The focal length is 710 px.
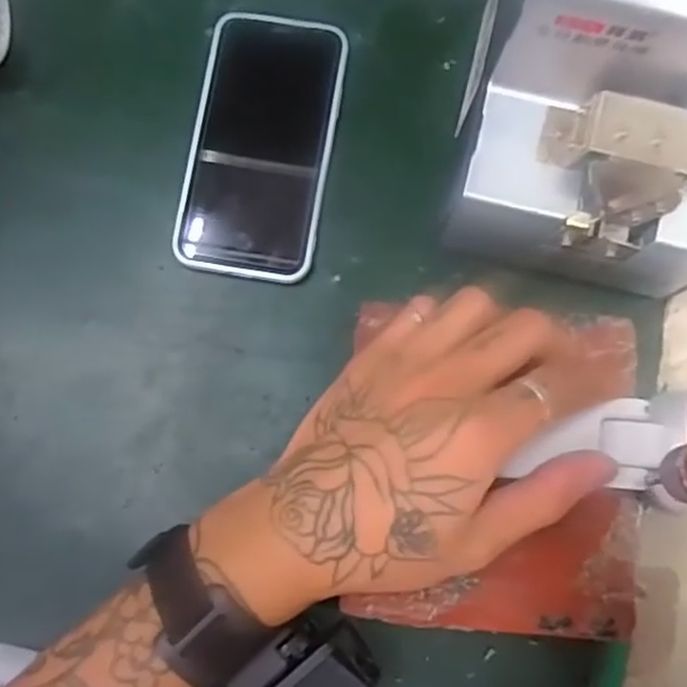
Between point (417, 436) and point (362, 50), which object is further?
point (362, 50)

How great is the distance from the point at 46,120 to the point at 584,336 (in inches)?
11.95

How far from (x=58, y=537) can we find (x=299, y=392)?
14.1 centimetres

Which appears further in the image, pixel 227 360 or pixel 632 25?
pixel 227 360

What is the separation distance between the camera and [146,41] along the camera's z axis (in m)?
0.394

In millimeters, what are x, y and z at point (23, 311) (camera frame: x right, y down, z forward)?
(-170, -17, 370)

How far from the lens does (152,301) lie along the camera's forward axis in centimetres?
37.5

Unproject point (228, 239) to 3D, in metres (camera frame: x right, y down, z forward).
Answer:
(-0.061, -0.054, 0.369)

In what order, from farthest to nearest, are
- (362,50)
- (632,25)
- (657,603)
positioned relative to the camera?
(362,50)
(657,603)
(632,25)

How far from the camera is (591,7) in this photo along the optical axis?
25.7cm

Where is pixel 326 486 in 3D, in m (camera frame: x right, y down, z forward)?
(-0.007, 0.055, 0.275)

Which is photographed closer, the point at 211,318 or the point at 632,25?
the point at 632,25

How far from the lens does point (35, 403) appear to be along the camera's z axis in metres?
0.361

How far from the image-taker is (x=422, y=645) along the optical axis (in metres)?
0.345

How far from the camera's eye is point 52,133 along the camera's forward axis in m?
0.384

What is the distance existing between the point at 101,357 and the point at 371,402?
16.3cm

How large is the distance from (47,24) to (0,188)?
0.096 m

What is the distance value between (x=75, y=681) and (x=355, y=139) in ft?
0.957

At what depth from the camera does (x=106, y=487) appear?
358mm

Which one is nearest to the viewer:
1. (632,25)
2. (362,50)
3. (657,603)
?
(632,25)

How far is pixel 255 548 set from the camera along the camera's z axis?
276 millimetres

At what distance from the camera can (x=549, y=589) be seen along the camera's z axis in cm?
31.8

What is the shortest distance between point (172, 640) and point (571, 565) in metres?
0.175
